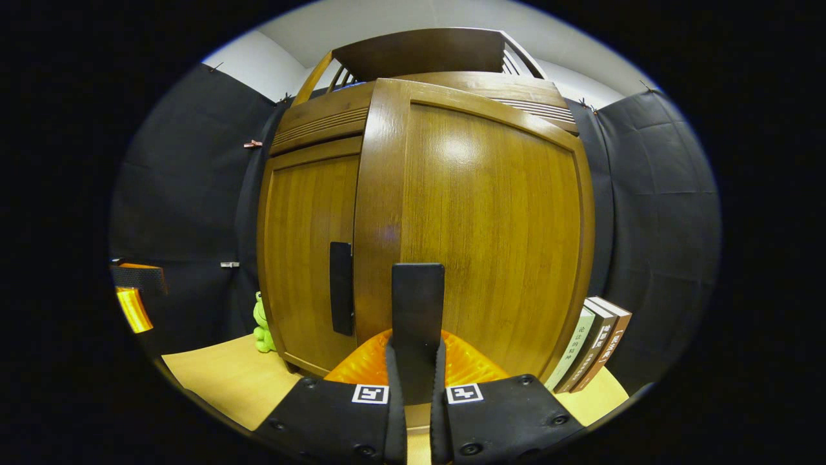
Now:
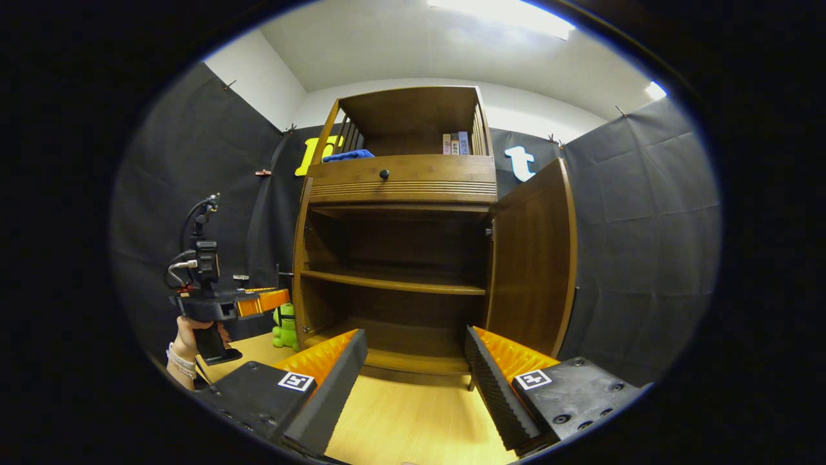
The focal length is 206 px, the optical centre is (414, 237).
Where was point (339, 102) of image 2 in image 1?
[332, 52]
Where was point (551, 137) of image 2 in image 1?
[582, 101]
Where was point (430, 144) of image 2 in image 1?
hidden
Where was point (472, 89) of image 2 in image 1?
[496, 33]
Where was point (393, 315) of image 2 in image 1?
hidden
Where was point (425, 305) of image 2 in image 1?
hidden
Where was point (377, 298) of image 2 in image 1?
hidden
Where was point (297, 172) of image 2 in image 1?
hidden
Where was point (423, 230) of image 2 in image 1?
hidden
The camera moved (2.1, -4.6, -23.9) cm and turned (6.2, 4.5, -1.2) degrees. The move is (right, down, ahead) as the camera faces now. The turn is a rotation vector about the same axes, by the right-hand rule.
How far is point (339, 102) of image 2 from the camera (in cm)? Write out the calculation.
Match in image 1: (332, 52)
Lens distortion: too large to triangulate
Estimated depth ≈ 69.6 cm
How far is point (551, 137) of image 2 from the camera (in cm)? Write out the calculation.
Match in image 1: (582, 101)
Lens distortion: too large to triangulate
Estimated depth ≈ 109.3 cm
